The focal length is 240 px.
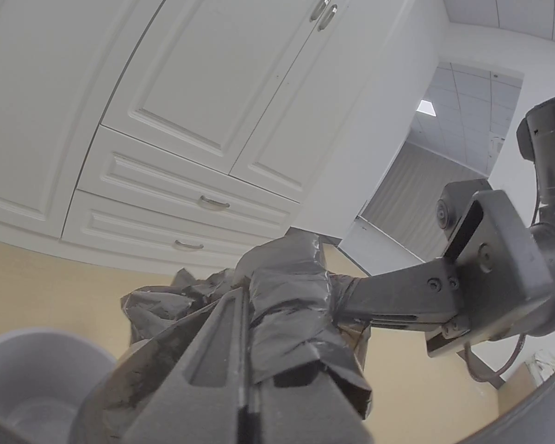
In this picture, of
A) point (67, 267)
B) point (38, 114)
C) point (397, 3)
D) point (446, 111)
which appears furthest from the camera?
point (446, 111)

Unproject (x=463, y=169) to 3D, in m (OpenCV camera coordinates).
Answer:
(4.991, -1.154, 5.505)

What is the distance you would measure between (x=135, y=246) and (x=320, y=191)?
5.071ft

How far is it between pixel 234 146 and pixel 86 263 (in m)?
0.600

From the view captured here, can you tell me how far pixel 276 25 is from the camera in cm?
51.8

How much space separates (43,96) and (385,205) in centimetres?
742.4

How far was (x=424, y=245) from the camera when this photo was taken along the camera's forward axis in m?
6.042

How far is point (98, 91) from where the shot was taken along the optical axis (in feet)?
1.266

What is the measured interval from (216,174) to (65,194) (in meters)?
0.430

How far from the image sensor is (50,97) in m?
0.330

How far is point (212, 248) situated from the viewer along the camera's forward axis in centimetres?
87.3

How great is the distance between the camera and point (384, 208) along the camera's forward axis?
6772 millimetres

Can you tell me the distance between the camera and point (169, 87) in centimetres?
47.4

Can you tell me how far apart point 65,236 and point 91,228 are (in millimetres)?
82

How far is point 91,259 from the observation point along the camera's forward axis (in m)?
0.623

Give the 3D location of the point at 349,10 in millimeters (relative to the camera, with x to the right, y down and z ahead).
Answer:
(273, -690, 604)

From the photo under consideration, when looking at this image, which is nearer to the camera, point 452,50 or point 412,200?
point 452,50

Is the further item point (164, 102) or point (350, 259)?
point (350, 259)

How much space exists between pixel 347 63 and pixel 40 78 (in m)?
0.925

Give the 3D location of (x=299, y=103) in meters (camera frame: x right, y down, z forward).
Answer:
(0.080, -0.380, 0.718)

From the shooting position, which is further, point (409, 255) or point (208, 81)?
point (409, 255)

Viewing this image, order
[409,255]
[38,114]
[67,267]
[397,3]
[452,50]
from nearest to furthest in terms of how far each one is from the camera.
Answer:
[38,114] → [67,267] → [397,3] → [452,50] → [409,255]

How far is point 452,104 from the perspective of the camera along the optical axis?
347.4 cm
